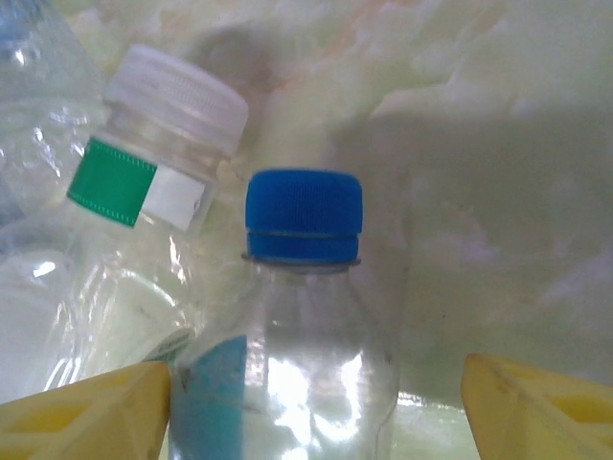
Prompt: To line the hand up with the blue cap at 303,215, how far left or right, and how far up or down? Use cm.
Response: Lining up the fingers on the blue cap at 303,215 means moving them 0.3 centimetres to the left and 4.0 centimetres up.

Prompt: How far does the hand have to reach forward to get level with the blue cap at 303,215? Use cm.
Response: Only counting the approach direction, the blue cap at 303,215 is forward of the fingertip plane by 0.9 centimetres.

